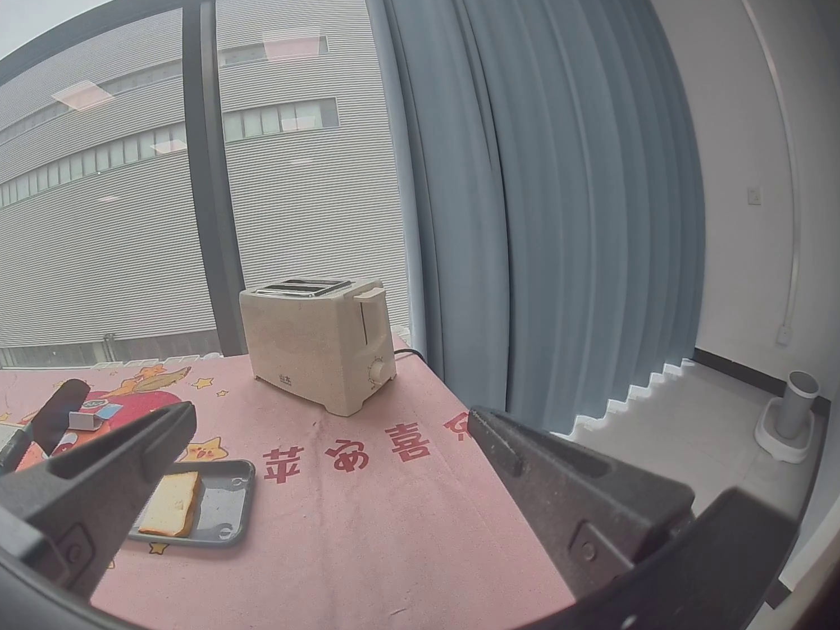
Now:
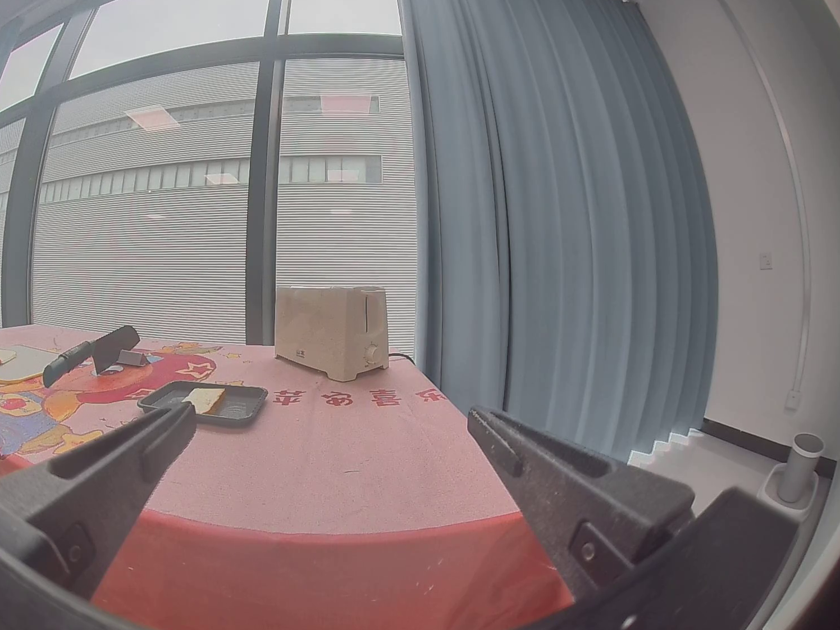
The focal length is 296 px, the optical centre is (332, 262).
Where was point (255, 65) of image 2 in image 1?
[180, 12]
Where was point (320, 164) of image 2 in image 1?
[272, 114]
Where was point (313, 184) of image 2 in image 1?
[267, 136]
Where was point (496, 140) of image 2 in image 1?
[480, 71]
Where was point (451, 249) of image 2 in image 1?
[442, 205]
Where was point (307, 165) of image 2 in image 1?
[259, 118]
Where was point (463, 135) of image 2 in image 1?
[445, 67]
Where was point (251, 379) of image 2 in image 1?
[231, 433]
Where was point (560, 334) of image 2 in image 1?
[562, 285]
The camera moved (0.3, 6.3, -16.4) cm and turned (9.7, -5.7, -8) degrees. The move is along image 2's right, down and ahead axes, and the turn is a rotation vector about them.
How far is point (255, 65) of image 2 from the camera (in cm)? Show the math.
Match in image 1: (180, 12)
Lens distortion: too large to triangulate
Estimated depth ≈ 115.2 cm
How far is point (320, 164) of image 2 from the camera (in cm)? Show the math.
Match in image 1: (272, 114)
Lens distortion: too large to triangulate
Estimated depth ≈ 112.3 cm
